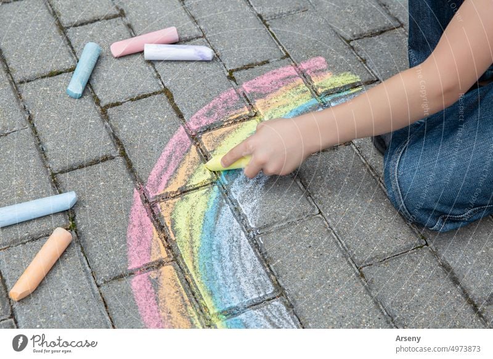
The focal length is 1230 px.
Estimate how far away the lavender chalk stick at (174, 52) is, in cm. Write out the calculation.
Endpoints: (143, 52), (214, 53)
True size ≈ 11.0 cm
Size in pixels = √((214 - 143)² + (53 - 52)²) = 71 px
Depth = focal length × true size / size in pixels = 1230 × 11.0 / 71 = 190.6 cm
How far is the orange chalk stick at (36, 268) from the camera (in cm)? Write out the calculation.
Endpoints: (67, 230), (14, 301)
True size ≈ 11.8 cm
Size in pixels = √((67 - 14)² + (301 - 230)²) = 89 px
Depth = focal length × true size / size in pixels = 1230 × 11.8 / 89 = 163.1 cm
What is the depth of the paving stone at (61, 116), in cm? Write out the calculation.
Endpoints: (48, 77), (84, 164)
True size ≈ 13.9 cm
Size in pixels = √((84 - 48)² + (164 - 77)²) = 94 px
Depth = focal length × true size / size in pixels = 1230 × 13.9 / 94 = 181.9 cm
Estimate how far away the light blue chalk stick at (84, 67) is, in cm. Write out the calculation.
Endpoints: (95, 42), (72, 97)
True size ≈ 9.1 cm
Size in pixels = √((95 - 72)² + (97 - 42)²) = 60 px
Depth = focal length × true size / size in pixels = 1230 × 9.1 / 60 = 186.6 cm
